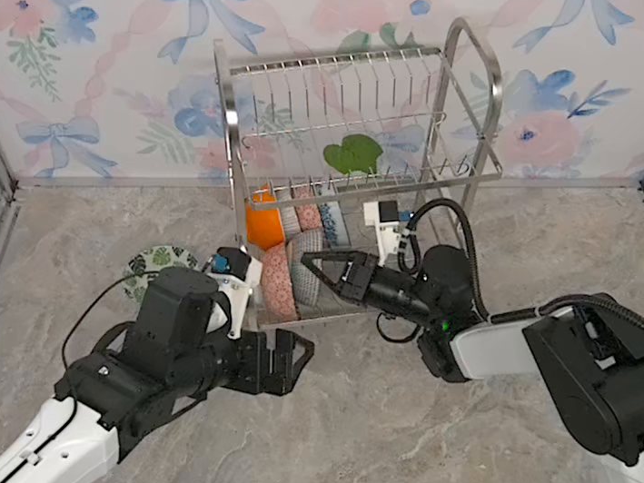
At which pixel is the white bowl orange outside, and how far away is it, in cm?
(266, 231), 100.9 cm
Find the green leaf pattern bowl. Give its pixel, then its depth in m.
(140, 265), 1.060 m
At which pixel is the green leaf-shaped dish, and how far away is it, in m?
(356, 152), 0.882 m
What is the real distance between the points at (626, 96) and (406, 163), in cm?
37.8
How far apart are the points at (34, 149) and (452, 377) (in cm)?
83.4
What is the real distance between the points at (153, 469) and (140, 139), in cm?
58.0
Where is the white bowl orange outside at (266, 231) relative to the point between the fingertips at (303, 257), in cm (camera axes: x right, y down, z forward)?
-5.4, -3.7, 8.2
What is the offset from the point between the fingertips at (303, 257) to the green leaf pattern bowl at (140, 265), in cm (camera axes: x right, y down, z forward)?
-25.3, 1.4, 13.3
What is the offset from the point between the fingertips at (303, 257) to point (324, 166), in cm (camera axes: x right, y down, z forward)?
2.6, -11.7, -5.2
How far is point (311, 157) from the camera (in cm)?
88.2
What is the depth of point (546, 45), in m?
1.057
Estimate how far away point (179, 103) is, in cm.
114.0
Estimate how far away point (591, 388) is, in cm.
58.2
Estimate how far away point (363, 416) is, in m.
0.947
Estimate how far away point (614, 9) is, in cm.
101.0
